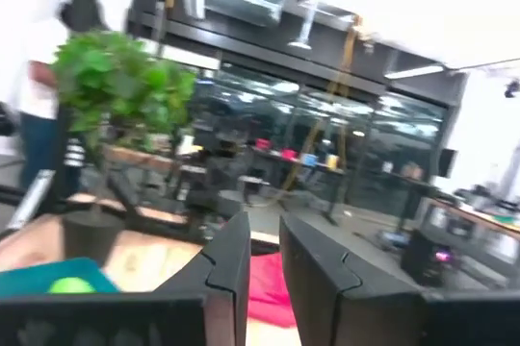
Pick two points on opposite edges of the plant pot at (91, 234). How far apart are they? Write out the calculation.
Actual size ≈ 8.5 cm
Opposite edges: (64, 230), (113, 241)
Size in the image = sqrt((113 - 64)^2 + (241 - 230)^2) = 50 px
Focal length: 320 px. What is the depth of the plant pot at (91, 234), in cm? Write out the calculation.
Distance from the camera = focal length * actual size / size in the image = 320 * 8.5 / 50 = 54.4 cm
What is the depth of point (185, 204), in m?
0.827
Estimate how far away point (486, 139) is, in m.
4.091
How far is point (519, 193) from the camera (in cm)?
384.8
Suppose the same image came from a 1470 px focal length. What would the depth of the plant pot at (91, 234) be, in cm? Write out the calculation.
Distance from the camera = focal length * actual size / size in the image = 1470 * 8.5 / 50 = 249.9 cm
